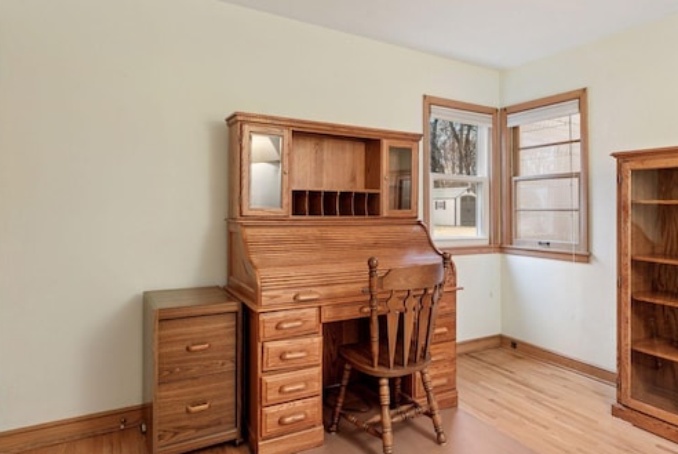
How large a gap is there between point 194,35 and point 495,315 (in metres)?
3.30

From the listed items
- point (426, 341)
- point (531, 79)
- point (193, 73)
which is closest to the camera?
point (426, 341)

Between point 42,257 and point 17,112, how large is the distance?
753mm

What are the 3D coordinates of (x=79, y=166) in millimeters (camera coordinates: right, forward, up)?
(-1401, 2537, 333)

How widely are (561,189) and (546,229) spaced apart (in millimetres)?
363

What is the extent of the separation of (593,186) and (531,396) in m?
1.61

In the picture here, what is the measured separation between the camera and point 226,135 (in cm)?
286

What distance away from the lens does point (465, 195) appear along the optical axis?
3.95 metres

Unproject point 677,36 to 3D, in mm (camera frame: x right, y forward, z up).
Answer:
(2211, 2682, 1244)

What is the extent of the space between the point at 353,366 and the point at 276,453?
0.57 meters

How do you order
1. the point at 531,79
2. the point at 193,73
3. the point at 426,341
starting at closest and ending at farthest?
the point at 426,341 → the point at 193,73 → the point at 531,79

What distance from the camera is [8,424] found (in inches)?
95.9

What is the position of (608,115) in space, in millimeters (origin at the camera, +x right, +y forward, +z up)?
(2001, 3105, 829)

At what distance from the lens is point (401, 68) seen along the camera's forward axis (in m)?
3.51

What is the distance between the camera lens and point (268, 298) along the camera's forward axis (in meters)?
2.26

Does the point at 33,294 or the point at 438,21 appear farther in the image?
the point at 438,21

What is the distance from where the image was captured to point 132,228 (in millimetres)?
2659

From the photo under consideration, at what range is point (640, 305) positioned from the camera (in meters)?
2.58

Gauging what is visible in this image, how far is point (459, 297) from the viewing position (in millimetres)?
3800

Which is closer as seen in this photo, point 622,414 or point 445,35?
point 622,414

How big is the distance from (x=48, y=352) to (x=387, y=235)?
2.00 metres

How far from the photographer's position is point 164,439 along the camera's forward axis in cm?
227

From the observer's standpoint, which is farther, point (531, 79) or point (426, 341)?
point (531, 79)
